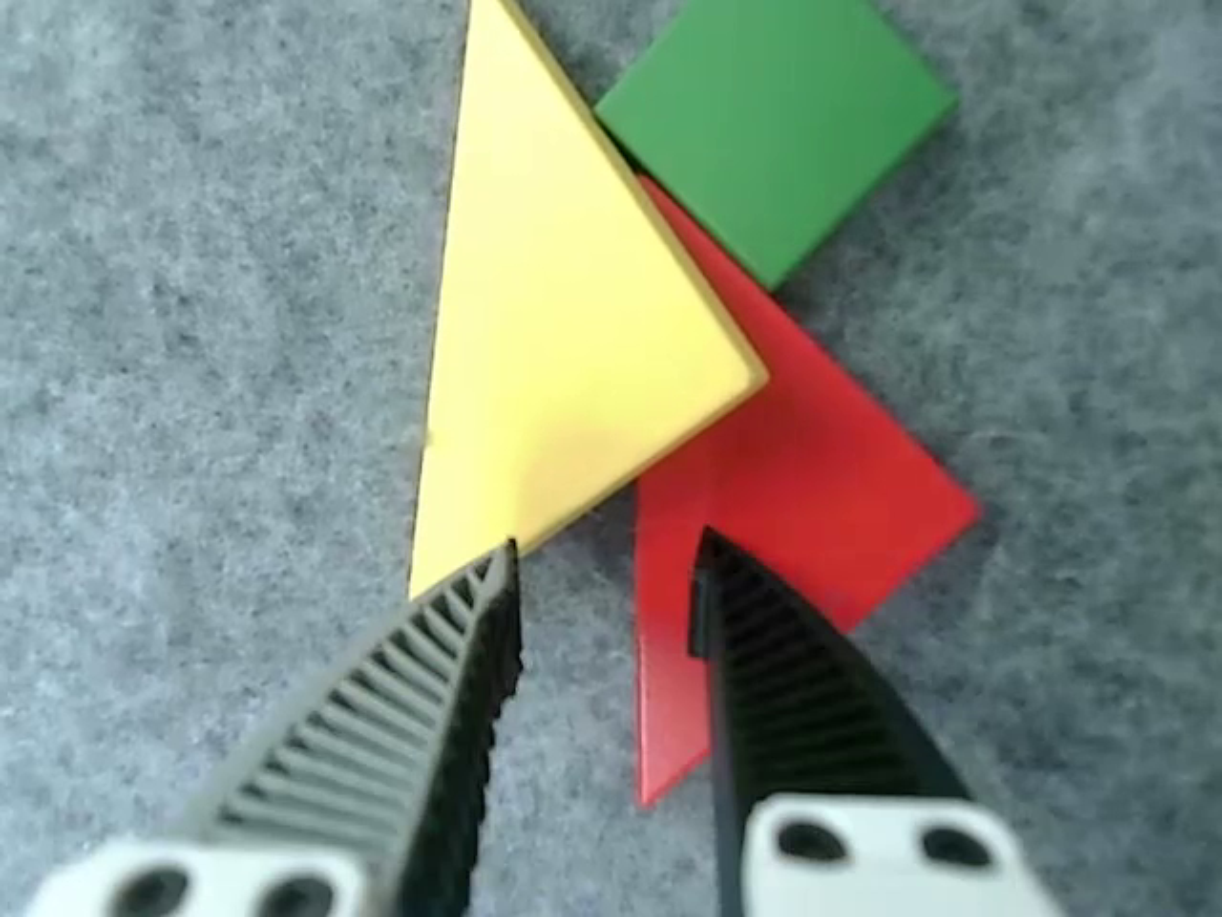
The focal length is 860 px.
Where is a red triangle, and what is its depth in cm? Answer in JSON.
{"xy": [808, 476], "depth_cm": 12.2}
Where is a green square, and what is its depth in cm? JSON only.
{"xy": [770, 109], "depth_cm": 11.7}
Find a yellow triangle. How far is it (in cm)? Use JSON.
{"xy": [587, 348], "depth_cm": 11.7}
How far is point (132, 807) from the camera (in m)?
0.154
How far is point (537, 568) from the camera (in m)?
0.140
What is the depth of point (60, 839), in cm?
15.7
